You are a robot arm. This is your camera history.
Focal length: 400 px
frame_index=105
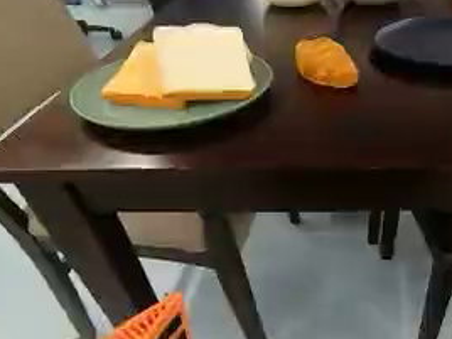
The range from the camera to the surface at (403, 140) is 43 centimetres.
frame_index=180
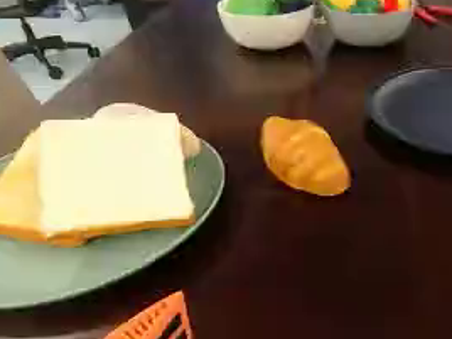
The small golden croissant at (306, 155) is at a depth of 39 centimetres.
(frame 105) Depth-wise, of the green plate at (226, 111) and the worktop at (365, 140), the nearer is the worktop.
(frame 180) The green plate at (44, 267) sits 36 centimetres from the camera.
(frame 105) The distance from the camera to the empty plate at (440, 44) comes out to 64 centimetres.
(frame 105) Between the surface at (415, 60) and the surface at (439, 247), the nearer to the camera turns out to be the surface at (415, 60).
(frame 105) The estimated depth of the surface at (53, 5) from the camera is 105 centimetres.
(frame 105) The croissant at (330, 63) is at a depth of 56 centimetres.
